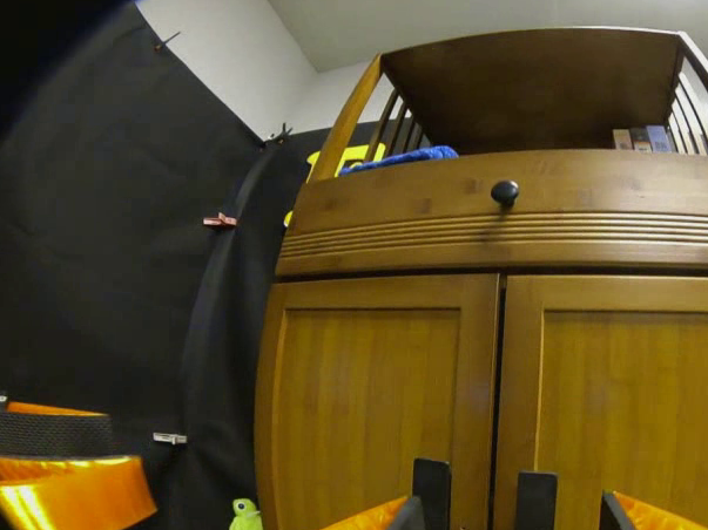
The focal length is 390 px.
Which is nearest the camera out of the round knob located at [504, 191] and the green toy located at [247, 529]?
round knob
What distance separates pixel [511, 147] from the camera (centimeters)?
87.2
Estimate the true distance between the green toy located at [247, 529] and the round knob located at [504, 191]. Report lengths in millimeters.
665
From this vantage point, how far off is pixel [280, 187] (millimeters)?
1246
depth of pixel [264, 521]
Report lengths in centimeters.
34.7
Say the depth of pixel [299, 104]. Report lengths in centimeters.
217.8
